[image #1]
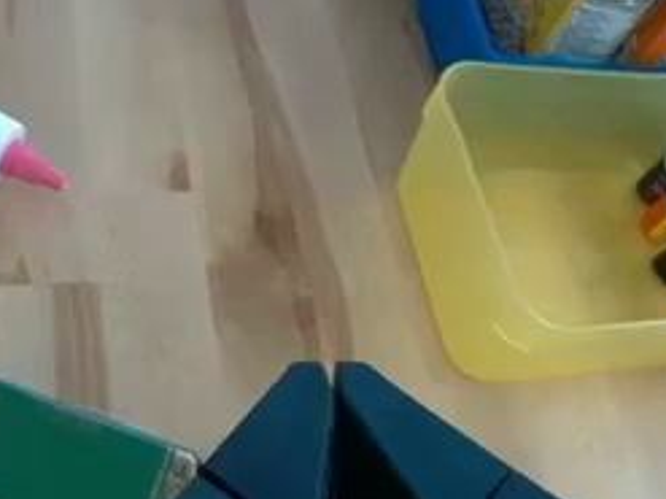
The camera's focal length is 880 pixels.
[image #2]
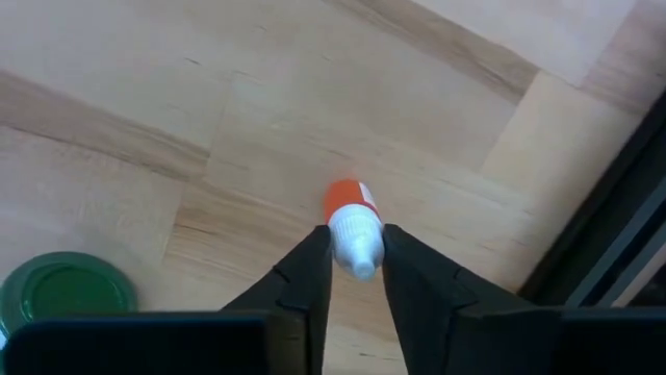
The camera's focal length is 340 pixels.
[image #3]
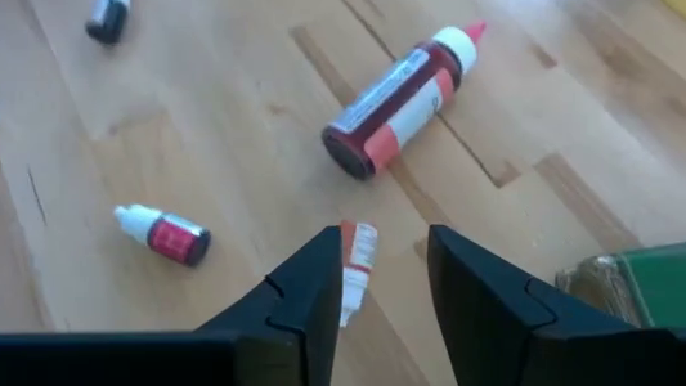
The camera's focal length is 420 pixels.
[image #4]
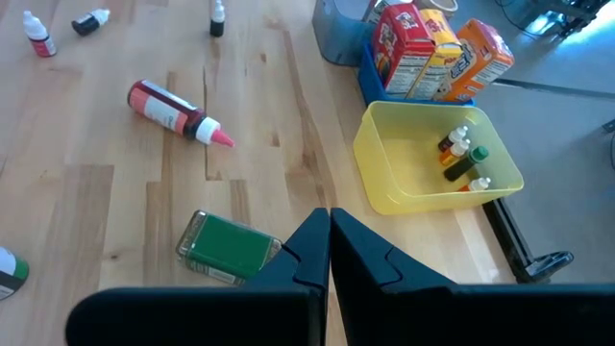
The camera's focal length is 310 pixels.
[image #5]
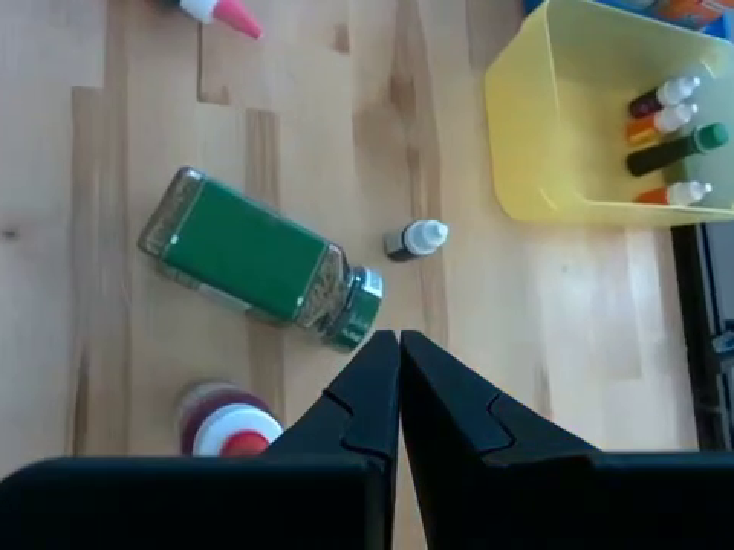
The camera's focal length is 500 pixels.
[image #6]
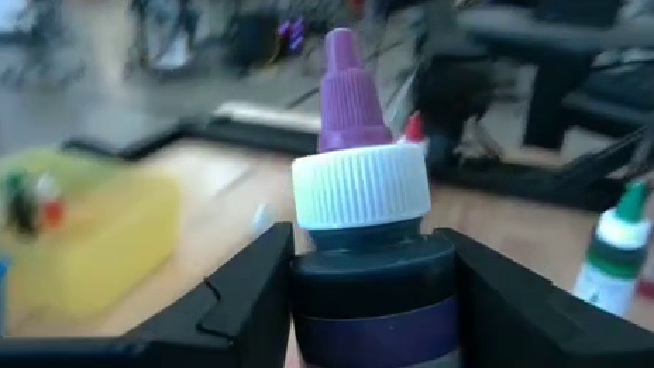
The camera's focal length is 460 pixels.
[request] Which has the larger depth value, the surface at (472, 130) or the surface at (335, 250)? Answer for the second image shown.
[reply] the surface at (472, 130)
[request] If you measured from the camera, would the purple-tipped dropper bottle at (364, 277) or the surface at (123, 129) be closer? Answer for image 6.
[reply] the purple-tipped dropper bottle at (364, 277)
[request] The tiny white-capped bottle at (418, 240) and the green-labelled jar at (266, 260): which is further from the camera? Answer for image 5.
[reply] the tiny white-capped bottle
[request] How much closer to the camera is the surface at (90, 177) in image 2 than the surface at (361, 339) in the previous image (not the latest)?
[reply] 0.110 m
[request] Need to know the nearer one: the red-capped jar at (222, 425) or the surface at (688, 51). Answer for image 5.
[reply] the red-capped jar at (222, 425)
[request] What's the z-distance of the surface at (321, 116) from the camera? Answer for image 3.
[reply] 0.238 m
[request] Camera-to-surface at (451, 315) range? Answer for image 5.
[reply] 0.300 m
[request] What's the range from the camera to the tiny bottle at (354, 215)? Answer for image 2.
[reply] 0.105 m
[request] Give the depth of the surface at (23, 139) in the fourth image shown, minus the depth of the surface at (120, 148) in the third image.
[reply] 0.068 m
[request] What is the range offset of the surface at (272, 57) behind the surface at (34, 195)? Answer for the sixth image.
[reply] 4.183 m
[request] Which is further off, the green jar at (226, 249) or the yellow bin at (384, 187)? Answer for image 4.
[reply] the yellow bin
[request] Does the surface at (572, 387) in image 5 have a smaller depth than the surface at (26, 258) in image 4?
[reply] no
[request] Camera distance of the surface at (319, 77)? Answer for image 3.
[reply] 0.248 m
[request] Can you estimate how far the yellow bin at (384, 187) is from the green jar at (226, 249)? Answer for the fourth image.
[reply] 0.175 m
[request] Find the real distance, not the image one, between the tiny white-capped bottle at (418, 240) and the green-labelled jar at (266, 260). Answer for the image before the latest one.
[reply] 0.086 m
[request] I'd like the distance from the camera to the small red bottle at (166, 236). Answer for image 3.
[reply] 0.196 m
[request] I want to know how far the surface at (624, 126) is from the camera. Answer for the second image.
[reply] 0.126 m
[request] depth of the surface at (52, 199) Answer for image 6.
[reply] 0.456 m
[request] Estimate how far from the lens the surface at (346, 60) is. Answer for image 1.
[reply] 0.451 m
